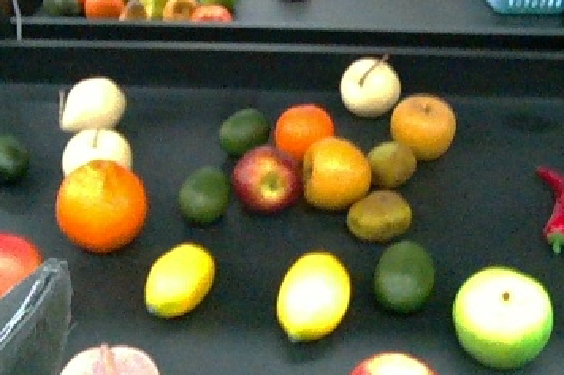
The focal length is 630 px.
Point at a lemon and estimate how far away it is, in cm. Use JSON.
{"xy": [316, 296], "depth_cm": 57.1}
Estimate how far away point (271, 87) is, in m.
1.049
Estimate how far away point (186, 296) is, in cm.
59.8
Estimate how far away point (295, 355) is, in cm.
57.3
